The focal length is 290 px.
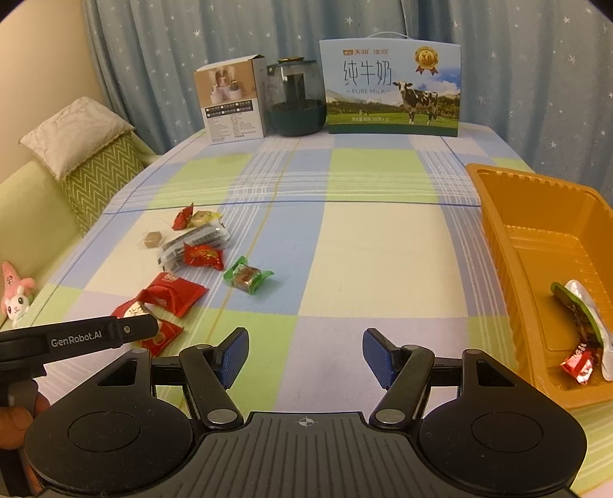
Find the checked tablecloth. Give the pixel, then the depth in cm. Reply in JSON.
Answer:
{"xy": [359, 244], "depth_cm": 29.4}

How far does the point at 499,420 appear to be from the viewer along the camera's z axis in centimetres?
4.8

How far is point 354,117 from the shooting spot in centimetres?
51.4

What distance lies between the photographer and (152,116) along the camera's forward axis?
1.132 metres

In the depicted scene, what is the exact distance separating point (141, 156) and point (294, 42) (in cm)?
89.3

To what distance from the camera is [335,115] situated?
517 mm

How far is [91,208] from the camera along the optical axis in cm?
92.9

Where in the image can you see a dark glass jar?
[295,104]

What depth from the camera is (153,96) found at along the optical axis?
105.9 centimetres

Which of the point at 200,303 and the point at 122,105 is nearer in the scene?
the point at 200,303

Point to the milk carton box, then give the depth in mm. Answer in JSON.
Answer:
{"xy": [391, 92], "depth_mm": 463}

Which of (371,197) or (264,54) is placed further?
(264,54)

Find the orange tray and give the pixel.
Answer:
(497, 244)

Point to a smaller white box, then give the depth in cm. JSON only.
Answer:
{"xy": [231, 104], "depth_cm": 52.6}

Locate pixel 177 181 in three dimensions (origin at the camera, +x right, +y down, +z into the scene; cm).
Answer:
(-23.2, -15.1, 47.0)

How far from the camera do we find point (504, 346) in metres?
0.187

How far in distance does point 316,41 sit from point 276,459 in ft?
3.011

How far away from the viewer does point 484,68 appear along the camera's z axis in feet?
1.618

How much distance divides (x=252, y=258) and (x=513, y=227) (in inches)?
12.19

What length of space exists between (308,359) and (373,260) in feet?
0.390

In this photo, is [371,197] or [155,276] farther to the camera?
[371,197]

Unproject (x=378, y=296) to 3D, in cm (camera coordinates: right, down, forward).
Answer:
(6.3, 2.7, 24.4)
